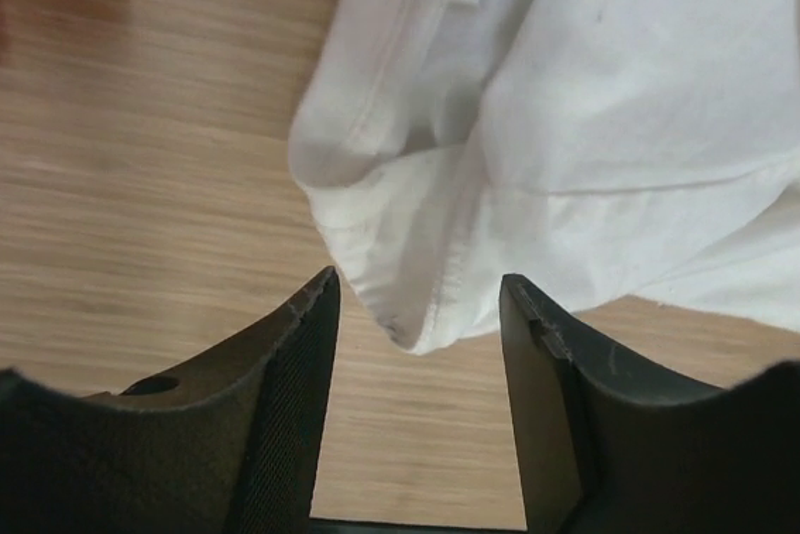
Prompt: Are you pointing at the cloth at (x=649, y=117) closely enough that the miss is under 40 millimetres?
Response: no

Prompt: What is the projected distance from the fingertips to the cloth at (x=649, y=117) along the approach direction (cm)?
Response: 5.2 centimetres

